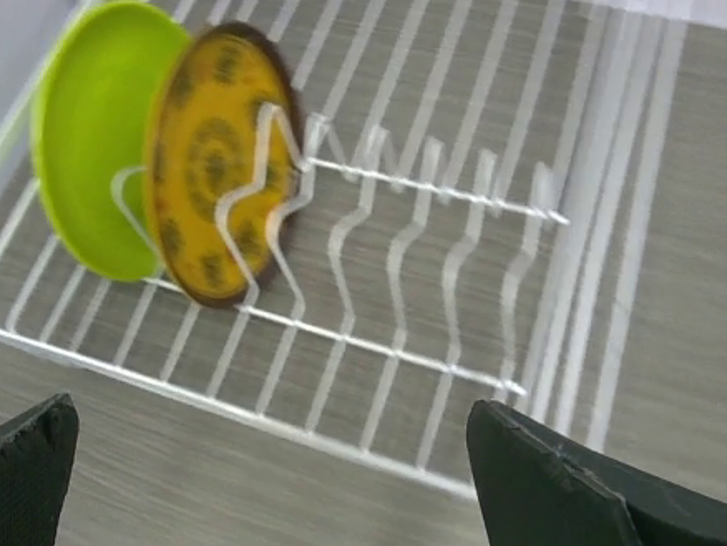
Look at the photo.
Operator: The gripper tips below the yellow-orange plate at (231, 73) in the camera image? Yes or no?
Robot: yes
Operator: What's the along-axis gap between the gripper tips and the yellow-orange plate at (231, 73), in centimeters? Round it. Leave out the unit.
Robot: 24
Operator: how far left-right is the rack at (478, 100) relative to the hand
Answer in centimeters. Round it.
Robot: right 13
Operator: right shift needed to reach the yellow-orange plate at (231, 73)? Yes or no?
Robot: no
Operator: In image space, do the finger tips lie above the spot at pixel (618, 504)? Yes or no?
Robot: yes
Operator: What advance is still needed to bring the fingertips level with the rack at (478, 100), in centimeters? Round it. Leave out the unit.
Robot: 32
